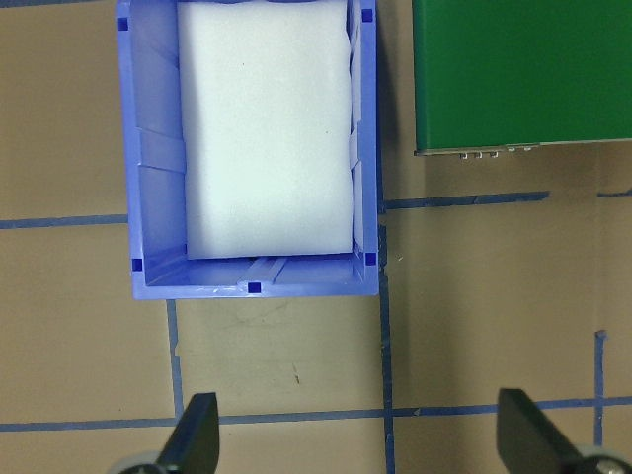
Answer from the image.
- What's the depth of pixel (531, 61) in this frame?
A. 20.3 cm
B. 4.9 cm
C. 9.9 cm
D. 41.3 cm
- D
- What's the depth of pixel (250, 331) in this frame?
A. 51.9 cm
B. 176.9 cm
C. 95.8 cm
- A
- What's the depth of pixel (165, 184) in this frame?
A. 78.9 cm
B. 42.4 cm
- B
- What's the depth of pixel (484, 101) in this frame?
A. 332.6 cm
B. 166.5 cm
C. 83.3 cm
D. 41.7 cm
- D
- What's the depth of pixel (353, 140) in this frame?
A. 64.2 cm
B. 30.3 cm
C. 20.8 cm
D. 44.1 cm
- D
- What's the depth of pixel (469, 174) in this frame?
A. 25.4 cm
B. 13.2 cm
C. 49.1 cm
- C
